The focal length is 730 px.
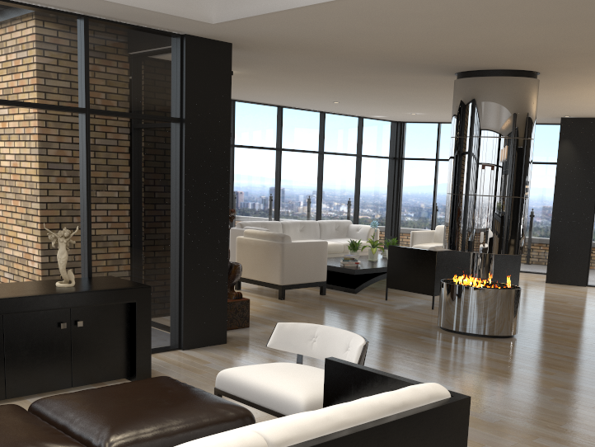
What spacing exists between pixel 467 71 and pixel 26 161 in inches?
172

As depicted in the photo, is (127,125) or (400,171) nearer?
(127,125)

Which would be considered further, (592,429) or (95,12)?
(95,12)

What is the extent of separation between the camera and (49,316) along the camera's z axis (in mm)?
5098

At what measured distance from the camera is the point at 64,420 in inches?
133

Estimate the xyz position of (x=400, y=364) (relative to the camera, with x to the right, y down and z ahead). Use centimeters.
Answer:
(91, 124, 631)

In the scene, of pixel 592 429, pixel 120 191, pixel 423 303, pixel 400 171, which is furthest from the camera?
pixel 400 171

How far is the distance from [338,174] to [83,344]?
870cm

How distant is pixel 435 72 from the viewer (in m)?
7.83

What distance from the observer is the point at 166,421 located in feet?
10.9

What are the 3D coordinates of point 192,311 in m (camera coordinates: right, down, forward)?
(-0.95, 0.80, 6.61)

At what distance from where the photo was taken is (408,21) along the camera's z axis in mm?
5403

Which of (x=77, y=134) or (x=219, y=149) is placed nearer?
(x=77, y=134)

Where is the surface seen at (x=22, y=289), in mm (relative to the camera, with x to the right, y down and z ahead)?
(-1902, 466, 5140)

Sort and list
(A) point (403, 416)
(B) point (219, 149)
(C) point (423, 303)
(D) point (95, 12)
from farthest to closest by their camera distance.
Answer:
(C) point (423, 303), (B) point (219, 149), (D) point (95, 12), (A) point (403, 416)

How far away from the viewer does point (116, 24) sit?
6046mm

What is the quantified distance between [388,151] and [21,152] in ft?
31.4

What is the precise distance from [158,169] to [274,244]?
10.9 ft

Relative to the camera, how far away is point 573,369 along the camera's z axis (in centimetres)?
632

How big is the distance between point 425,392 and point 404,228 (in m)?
11.9

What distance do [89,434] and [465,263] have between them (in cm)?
706

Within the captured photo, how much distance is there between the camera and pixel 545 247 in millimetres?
13303

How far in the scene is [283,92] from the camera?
10.4 metres
